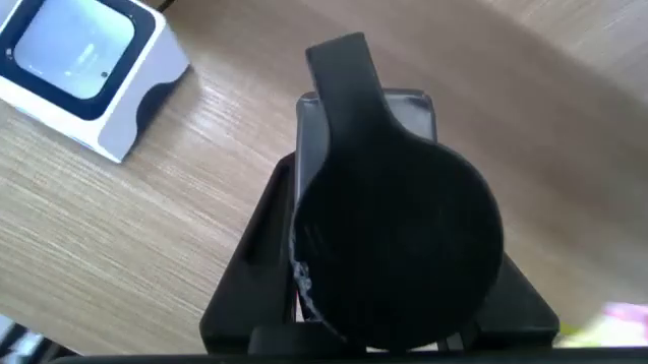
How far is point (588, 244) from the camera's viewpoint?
0.329m

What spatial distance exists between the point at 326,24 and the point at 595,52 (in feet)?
0.956

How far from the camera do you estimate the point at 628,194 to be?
344 mm

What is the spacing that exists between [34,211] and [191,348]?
0.165 m

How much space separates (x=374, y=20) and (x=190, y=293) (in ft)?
0.994

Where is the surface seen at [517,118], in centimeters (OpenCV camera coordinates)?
(19.8, -6.5, 33.8)

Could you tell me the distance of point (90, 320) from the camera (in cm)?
25.7

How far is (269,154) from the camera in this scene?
0.967 ft

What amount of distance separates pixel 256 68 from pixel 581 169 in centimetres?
34.1

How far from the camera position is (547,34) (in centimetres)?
35.9

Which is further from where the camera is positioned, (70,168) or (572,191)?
(572,191)

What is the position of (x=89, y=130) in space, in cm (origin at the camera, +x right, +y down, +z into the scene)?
(-16.1, -3.5, 22.7)

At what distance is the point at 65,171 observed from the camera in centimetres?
26.8

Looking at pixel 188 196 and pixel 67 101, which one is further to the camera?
pixel 188 196

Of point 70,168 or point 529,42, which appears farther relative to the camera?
point 529,42

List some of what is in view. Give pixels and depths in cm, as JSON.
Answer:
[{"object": "scanner", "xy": [86, 65], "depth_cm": 22.5}]

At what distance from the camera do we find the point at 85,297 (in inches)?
10.17

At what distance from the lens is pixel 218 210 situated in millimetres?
282
